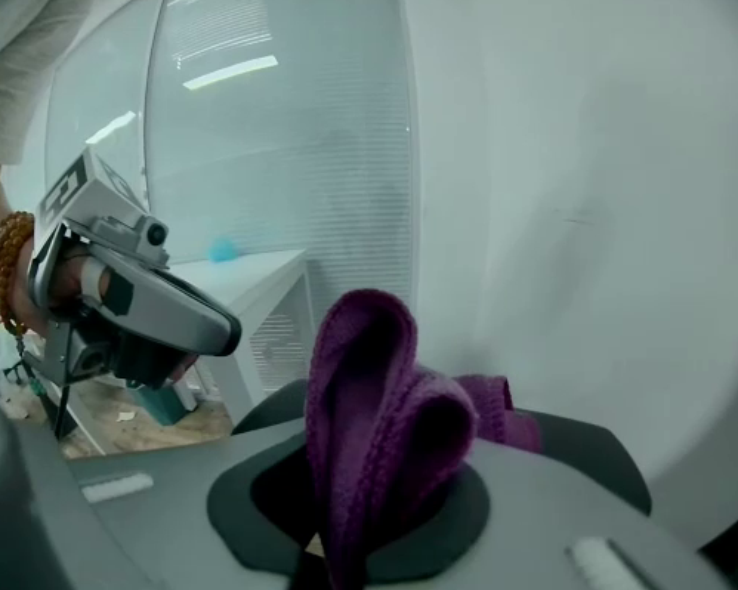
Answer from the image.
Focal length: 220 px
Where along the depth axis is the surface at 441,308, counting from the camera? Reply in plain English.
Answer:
The surface at 441,308 sits about 88.8 centimetres away.
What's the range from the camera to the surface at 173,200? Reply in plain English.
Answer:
Maybe 72.5 centimetres.
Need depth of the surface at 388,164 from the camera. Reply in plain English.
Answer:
Depth: 72.8 centimetres.
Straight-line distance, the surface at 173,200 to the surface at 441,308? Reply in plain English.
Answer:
I'd say 121.7 centimetres.
